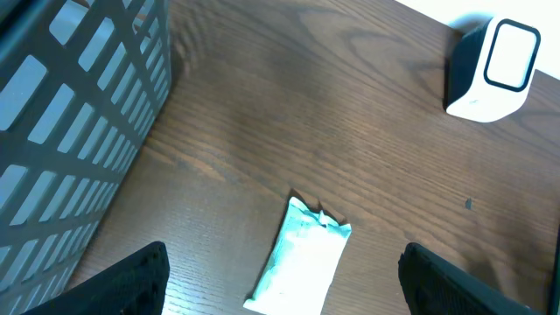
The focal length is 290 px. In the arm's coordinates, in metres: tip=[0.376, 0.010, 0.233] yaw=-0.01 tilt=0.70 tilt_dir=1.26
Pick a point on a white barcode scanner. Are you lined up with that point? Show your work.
White barcode scanner: pixel (491, 73)
Going straight down, the gripper lands at: (228, 229)
Offset right in the image ≈ 0.326 m
Offset up in the image ≈ 0.202 m
Image right, in the arm's axes = (cos(yaw), sin(yaw)) = (cos(-0.01), sin(-0.01)) = (1.000, -0.010)
Image up, in the arm's axes = (-sin(yaw), cos(yaw)) = (0.010, 1.000)
Move = offset right × image right + offset up × image up = 0.326 × (1.000, -0.010) + 0.202 × (0.010, 1.000) = (0.328, 0.199) m
Target = tip + move = (0.376, 0.010) + (0.328, 0.199) = (0.704, 0.209) m
Length of the move = √(0.328² + 0.199²) = 0.384 m
Lined up (within 0.02 m)? 0.384 ≥ 0.02, so no
